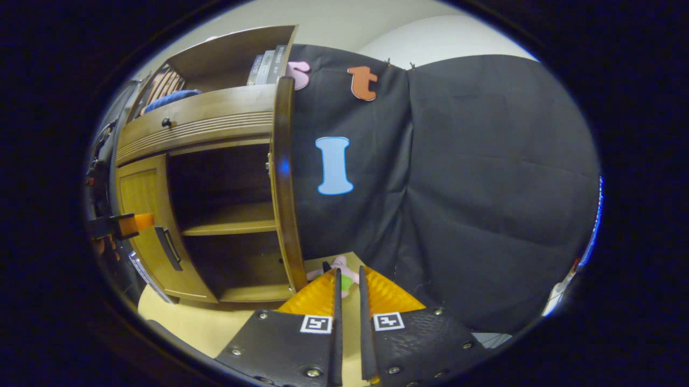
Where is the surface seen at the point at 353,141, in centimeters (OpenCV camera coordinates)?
(4.7, -31.6, 82.3)

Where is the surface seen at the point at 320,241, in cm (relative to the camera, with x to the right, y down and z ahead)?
(-13.5, 27.3, 91.5)

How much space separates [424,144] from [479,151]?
0.322 meters

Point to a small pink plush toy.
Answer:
(351,274)

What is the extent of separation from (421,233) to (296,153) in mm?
832

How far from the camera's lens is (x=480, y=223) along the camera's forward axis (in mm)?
572

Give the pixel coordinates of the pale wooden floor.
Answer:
[215, 322]

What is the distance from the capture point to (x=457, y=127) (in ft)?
2.013

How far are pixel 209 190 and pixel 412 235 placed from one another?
1150 millimetres

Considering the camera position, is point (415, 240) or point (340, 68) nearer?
point (340, 68)

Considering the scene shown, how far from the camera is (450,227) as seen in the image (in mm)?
723

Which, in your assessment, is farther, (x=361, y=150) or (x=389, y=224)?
(x=389, y=224)

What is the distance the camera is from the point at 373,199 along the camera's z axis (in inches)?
36.94

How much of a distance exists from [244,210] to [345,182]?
1.680ft

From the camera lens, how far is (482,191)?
55.7cm

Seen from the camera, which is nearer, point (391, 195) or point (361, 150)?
point (361, 150)

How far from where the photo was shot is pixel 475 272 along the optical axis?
584 millimetres

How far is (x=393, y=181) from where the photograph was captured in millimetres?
944

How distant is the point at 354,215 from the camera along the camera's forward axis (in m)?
0.931
